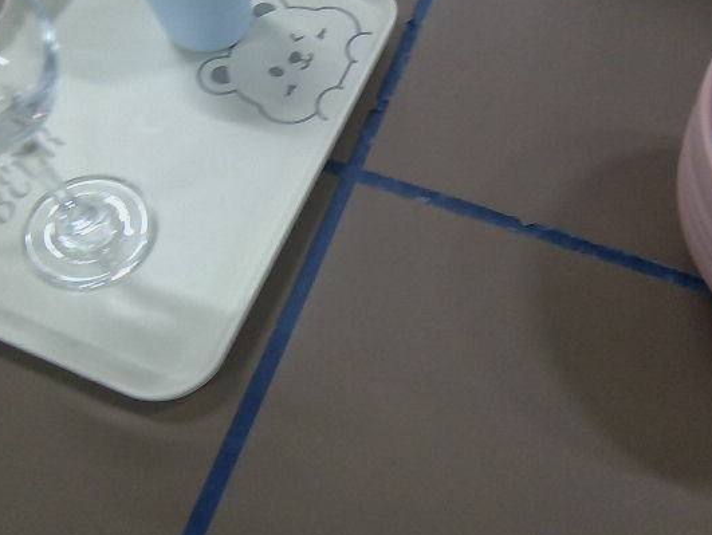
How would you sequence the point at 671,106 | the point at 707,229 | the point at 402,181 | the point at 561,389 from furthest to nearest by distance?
the point at 671,106, the point at 402,181, the point at 561,389, the point at 707,229

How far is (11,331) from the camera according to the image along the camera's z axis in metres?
0.315

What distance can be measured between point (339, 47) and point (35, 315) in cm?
24.1

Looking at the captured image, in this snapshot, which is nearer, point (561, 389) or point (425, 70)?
point (561, 389)

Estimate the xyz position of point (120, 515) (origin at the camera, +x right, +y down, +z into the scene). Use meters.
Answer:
(-0.106, 0.111, 0.281)

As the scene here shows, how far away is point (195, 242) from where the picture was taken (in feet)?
1.116

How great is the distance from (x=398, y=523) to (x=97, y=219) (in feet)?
0.730

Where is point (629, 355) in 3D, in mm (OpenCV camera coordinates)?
(139, 45, 315)

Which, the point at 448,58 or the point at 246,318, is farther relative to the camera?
the point at 448,58

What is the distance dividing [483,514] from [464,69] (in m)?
0.266

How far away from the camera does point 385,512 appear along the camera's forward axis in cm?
28.2

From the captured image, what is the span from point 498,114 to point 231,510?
0.268 meters

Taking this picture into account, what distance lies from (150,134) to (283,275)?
12.3 centimetres

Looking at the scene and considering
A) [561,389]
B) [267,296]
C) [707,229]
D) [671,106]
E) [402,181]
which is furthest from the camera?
[671,106]

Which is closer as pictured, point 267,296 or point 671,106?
point 267,296

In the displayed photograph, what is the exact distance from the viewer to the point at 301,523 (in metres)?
0.280

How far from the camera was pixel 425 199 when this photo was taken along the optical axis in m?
0.356

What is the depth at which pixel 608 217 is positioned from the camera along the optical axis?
350mm

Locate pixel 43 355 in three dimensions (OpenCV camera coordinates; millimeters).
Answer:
(-151, 43, 305)

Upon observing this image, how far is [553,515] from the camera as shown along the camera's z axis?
28.2 centimetres

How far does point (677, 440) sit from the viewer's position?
297 millimetres

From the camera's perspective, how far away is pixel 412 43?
0.407 m

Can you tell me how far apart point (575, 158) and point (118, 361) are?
0.909 feet
